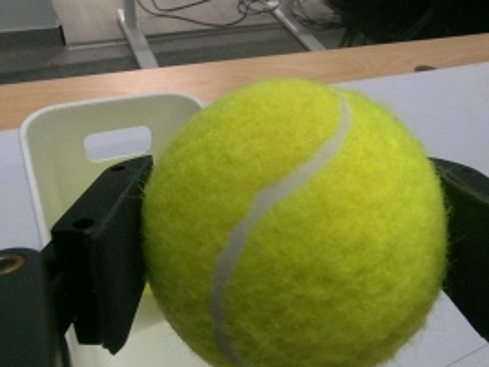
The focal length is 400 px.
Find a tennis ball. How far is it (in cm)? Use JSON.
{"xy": [294, 218], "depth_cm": 7.2}
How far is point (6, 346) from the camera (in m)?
0.056
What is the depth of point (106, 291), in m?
0.078
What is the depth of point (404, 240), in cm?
7.6
